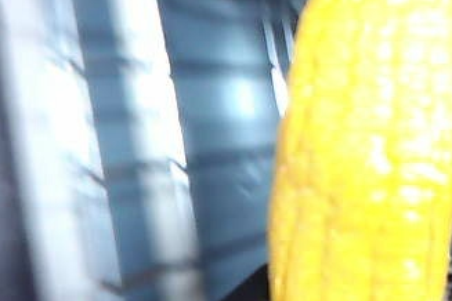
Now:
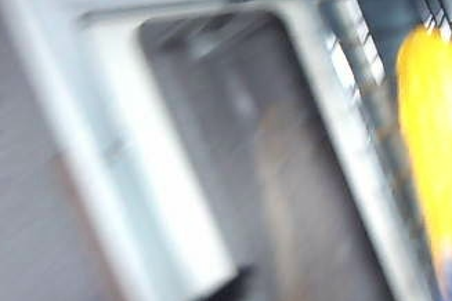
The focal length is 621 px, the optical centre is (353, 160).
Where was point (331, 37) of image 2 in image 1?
[82, 55]
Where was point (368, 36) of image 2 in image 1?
[162, 66]
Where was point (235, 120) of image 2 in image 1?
out of view
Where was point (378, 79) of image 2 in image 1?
[165, 153]
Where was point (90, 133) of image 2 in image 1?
out of view
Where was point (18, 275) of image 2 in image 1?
out of view
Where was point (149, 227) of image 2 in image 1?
out of view
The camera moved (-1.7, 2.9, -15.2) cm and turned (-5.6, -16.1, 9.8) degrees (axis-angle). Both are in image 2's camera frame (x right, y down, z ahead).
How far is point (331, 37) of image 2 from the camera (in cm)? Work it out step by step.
Match in image 1: (82, 55)
Lens distortion: small
With the camera's turn undone = (82, 55) rotated by (5.6, 16.1, -9.8) degrees = (250, 33)
Disparity in x = 250 − 331 = -81 px
Pixels from centre = 250 − 353 = -103 px
Depth = (focal length × move right − pixels from centre × move ahead) / disparity = (621 × (-1.7) − (-103) × (-15.2)) / (-81) = (-1055.7 − 1565.6) / (-81) = -2621.3 / (-81) = 32.4 cm
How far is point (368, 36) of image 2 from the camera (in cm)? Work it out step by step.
Match in image 1: (162, 66)
Lens distortion: small
With the camera's turn undone = (162, 66) rotated by (5.6, 16.1, -9.8) degrees = (322, 27)
Disparity in x = 322 − 368 = -46 px
Pixels from centre = 322 − 353 = -31 px
Depth = (focal length × move right − pixels from centre × move ahead) / disparity = (621 × (-1.7) − (-31) × (-15.2)) / (-46) = (-1055.7 − 471.2) / (-46) = -1526.9 / (-46) = 33.2 cm
